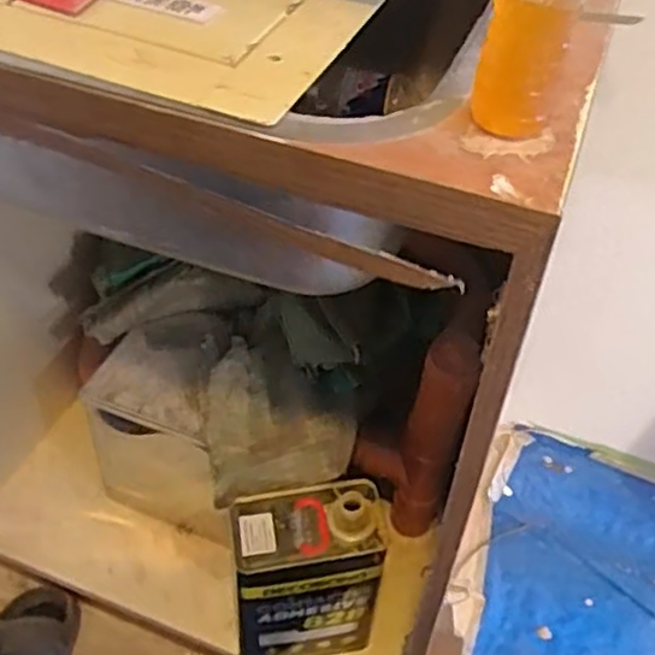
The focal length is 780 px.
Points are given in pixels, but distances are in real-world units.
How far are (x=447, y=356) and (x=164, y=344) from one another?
0.38 meters

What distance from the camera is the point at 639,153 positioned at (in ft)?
3.24

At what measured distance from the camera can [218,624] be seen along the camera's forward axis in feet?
3.50

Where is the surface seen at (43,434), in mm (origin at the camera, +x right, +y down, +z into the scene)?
(-424, 155, 1207)

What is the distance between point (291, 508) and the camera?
2.882 feet

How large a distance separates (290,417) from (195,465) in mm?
316

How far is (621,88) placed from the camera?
37.90 inches

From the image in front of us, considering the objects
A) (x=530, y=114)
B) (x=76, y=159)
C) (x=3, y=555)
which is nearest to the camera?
(x=530, y=114)

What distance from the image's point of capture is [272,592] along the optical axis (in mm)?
878

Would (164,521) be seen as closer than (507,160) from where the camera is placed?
No

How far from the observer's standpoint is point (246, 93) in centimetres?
48.8

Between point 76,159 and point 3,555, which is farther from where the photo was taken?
point 3,555

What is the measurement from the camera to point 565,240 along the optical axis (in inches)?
41.34

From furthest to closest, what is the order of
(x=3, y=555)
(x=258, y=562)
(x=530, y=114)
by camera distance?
(x=3, y=555), (x=258, y=562), (x=530, y=114)

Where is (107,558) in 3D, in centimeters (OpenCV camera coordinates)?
(-29.4, 30.5, 109.9)

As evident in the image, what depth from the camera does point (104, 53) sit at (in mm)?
518

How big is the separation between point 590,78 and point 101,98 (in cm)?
33.5

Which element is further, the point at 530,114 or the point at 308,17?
the point at 308,17

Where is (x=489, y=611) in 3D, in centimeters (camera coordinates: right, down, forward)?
(23.6, 40.6, 117.4)

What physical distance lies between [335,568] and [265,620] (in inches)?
4.54

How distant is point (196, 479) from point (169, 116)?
81.7 centimetres

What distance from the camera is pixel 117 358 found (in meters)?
1.04

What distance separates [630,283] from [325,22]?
665mm
